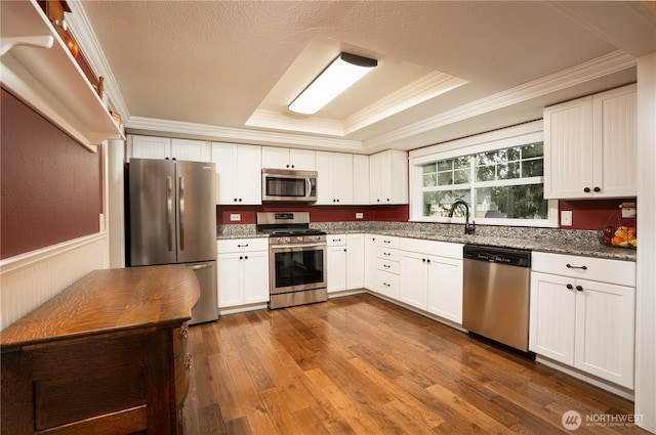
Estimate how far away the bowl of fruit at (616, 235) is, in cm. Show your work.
Edge pixels: (599, 235), (636, 238)
True size ≈ 28.5 cm
Size in the image = √((636 − 599)² + (238 − 235)²) = 37 px
Focal length ≈ 300 px
Depth = focal length × true size / size in the image = 300 × 28.5 / 37 = 231.1 cm
